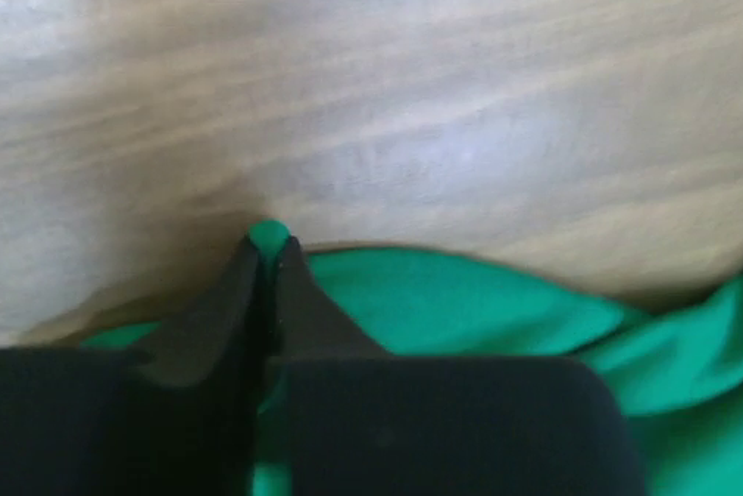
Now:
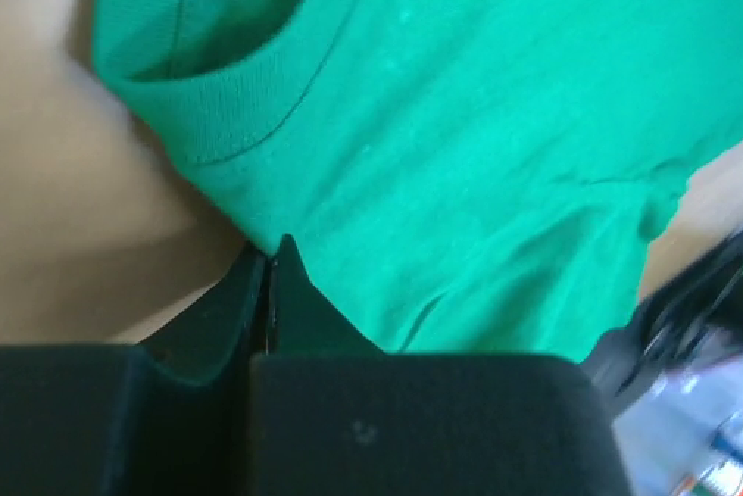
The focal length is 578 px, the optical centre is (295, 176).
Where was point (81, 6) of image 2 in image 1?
out of view
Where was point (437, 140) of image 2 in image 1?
out of view
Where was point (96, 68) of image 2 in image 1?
out of view
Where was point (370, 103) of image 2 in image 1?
out of view
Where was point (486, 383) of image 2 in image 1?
on the gripper
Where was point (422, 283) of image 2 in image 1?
out of view
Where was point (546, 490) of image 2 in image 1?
on the gripper
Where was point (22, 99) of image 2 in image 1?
out of view
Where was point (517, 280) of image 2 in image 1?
out of view
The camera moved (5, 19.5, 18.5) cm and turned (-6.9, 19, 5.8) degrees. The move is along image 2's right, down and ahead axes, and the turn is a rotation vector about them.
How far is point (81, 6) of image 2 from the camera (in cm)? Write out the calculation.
Match in image 1: out of view, so can't triangulate
Estimated depth ≈ 10.2 cm
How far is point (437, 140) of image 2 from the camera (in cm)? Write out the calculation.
Match in image 1: out of view, so can't triangulate
Estimated depth ≈ 17.1 cm
